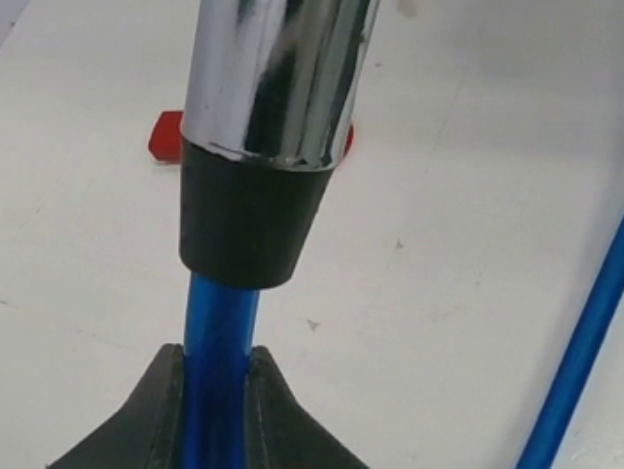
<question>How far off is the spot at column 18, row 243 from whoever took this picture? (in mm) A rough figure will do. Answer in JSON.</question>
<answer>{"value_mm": 488}</answer>
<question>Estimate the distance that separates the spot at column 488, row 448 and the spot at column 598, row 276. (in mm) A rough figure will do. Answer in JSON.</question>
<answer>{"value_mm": 90}</answer>
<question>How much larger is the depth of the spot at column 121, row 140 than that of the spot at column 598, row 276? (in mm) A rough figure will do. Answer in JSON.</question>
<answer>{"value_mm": 181}</answer>
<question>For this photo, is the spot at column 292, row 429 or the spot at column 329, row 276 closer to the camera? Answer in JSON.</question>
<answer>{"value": "spot at column 292, row 429"}</answer>
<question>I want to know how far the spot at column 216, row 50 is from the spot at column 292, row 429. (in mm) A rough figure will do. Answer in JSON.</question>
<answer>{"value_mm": 52}</answer>
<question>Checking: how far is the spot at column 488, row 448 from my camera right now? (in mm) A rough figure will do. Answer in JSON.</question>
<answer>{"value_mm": 301}</answer>
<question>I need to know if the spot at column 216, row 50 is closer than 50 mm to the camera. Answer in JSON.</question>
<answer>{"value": false}</answer>
